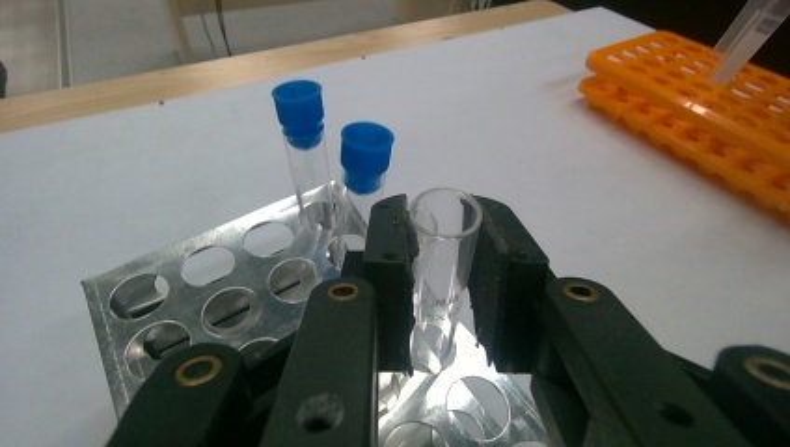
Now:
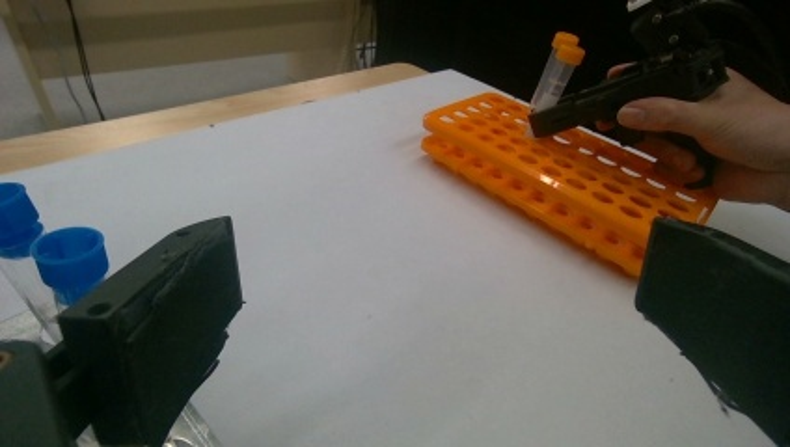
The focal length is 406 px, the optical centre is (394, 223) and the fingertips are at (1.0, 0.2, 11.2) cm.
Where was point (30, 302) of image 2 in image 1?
[298, 189]
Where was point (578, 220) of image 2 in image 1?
[771, 179]
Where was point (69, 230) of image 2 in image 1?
[363, 124]
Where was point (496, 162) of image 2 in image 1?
[673, 108]
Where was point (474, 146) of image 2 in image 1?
[647, 89]
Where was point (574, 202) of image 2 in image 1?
[773, 156]
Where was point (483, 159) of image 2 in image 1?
[655, 104]
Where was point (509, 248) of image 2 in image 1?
[678, 202]
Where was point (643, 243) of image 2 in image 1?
out of view
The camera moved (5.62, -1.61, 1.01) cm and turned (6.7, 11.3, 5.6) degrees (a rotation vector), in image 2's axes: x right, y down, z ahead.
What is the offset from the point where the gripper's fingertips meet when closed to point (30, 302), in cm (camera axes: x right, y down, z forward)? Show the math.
Match in image 1: (298, 189)
Lens distortion: small
Without the rotation = (298, 189) rotated by (-6.7, -11.3, -5.6) degrees = (208, 250)
Disparity in x = 208 - 30 = 178 px
Pixels from centre = 208 - 394 = -186 px
Depth = (focal length * move right - pixels from centre * move ahead) / disparity = (406 * 5.62 - (-186) * 1.01) / 178 = (2281.72 - (-187.86)) / 178 = 2469.58 / 178 = 13.9 cm
Right of the camera = (x - centre x) * depth / focal length = (30 - 394) * 13.9 / 406 = -12.5 cm
Down from the camera = (y - centre y) * depth / focal length = (302 - 223) * 13.9 / 406 = 2.7 cm
Offset = (right, down, depth) - fingertips = (-12.5, 2.7, 13.9) - (1.0, 0.2, 11.2) = (-13.5, 2.5, 2.7) cm
If I closed now, would that point be between the fingertips? no
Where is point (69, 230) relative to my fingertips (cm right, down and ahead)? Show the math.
Match in image 1: (363, 124)
Lens distortion: small
Without the rotation = (363, 124) rotated by (-6.7, -11.3, -5.6) degrees = (274, 178)
Disparity in x = 274 - 69 = 205 px
Pixels from centre = 274 - 394 = -120 px
Depth = (focal length * move right - pixels from centre * move ahead) / disparity = (406 * 5.62 - (-120) * 1.01) / 205 = (2281.72 - (-121.2)) / 205 = 2402.92 / 205 = 11.7 cm
Right of the camera = (x - centre x) * depth / focal length = (69 - 394) * 11.7 / 406 = -9.4 cm
Down from the camera = (y - centre y) * depth / focal length = (230 - 223) * 11.7 / 406 = 0.2 cm
Offset = (right, down, depth) - fingertips = (-9.4, 0.2, 11.7) - (1.0, 0.2, 11.2) = (-10.4, 0.0, 0.5) cm
If I closed now, would that point be between the fingertips? no
